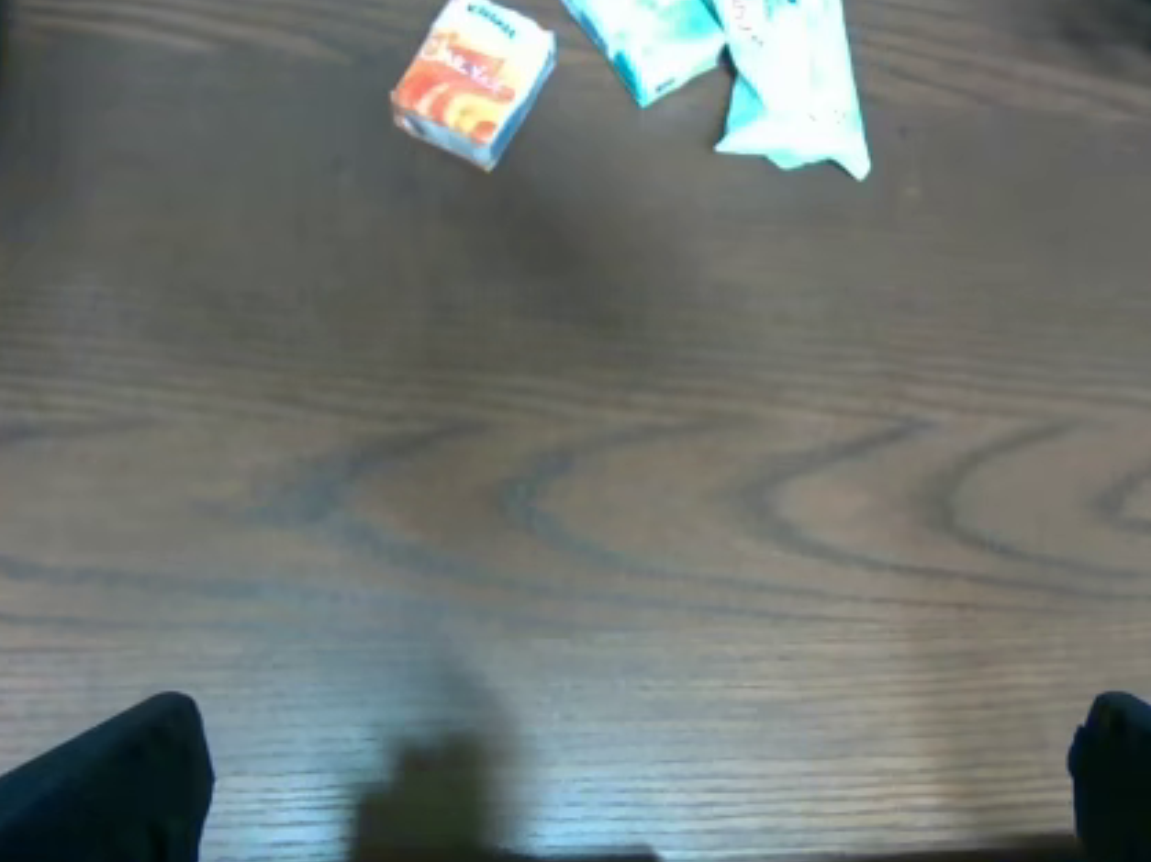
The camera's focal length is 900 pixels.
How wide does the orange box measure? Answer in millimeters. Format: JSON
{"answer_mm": 55}
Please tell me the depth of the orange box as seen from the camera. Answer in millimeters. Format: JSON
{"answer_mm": 421}
